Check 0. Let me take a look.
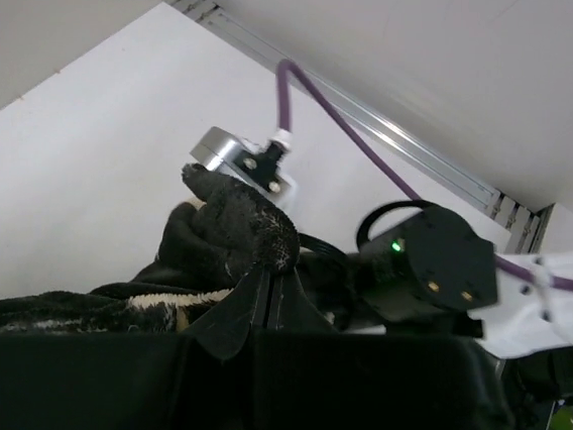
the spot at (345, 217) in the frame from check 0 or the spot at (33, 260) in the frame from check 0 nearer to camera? The spot at (33, 260) in the frame from check 0
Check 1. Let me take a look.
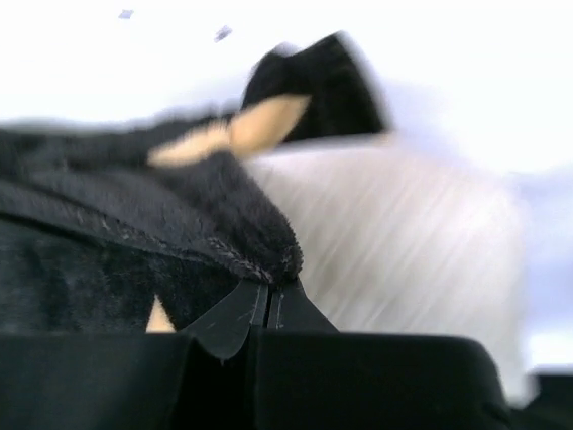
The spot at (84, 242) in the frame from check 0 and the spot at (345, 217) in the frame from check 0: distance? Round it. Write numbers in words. Thirty-four centimetres
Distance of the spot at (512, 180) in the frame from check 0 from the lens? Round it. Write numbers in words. Sixty-six centimetres
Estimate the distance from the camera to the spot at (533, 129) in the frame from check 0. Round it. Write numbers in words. Fifty-eight centimetres
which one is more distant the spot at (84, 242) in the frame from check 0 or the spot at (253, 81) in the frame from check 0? The spot at (253, 81) in the frame from check 0
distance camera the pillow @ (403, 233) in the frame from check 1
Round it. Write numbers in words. Eighteen centimetres
